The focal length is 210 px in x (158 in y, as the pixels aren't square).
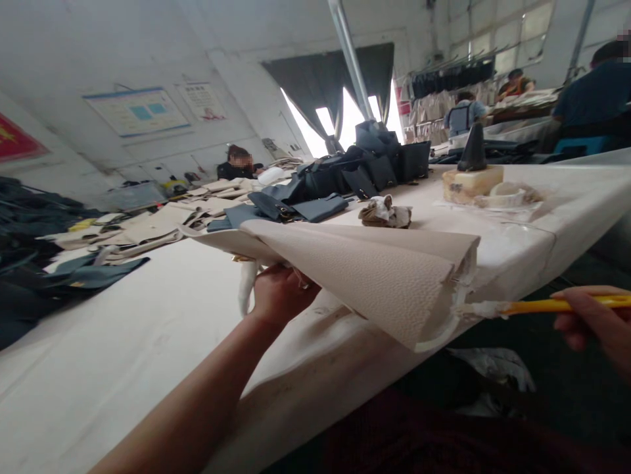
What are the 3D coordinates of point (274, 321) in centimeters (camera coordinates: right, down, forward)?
(-4.8, 13.5, 26.3)

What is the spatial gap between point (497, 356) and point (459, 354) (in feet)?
0.459

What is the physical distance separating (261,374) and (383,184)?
880 millimetres

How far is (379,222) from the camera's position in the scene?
462 millimetres

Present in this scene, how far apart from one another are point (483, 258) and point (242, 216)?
83.6 centimetres

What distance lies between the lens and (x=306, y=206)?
2.845ft

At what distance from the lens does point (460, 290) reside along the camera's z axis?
0.278 m

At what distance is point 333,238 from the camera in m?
0.173

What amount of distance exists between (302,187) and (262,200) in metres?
0.271

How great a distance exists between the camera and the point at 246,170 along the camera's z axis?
2760 millimetres

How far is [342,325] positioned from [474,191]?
53.6 cm

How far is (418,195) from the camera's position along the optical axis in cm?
70.7

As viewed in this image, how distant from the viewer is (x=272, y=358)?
0.326 metres

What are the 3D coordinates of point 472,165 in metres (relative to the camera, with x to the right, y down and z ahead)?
(0.398, -0.246, 0.476)

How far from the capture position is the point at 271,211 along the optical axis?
87.2cm

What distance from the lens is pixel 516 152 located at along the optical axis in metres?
0.955

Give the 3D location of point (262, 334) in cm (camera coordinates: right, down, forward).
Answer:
(-6.0, 15.4, 26.1)
